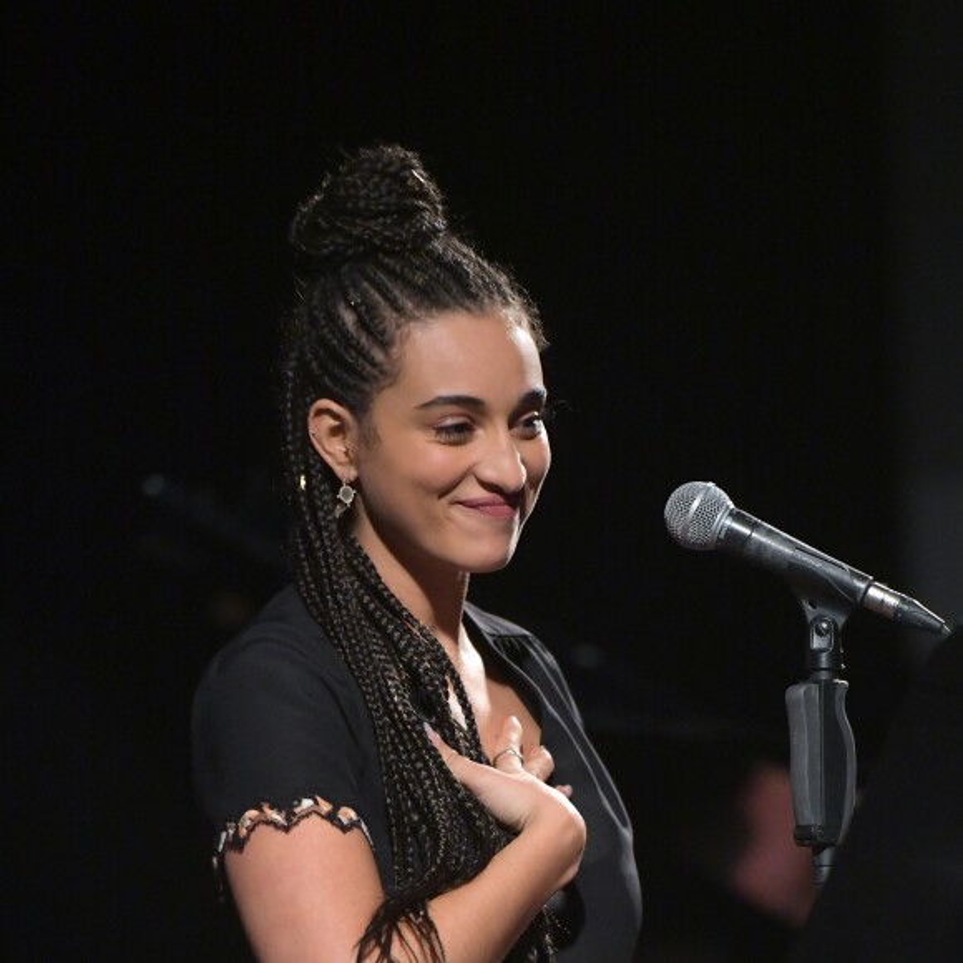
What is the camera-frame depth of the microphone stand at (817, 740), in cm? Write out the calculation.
Opposite edges: (804, 594), (821, 886)
Actual size across the view ≈ 20.7 cm
Size in pixels = √((821 - 804)² + (886 - 594)²) = 292 px
Focal length ≈ 7350 px
Depth = focal length × actual size / size in pixels = 7350 × 20.7 / 292 = 521.0 cm
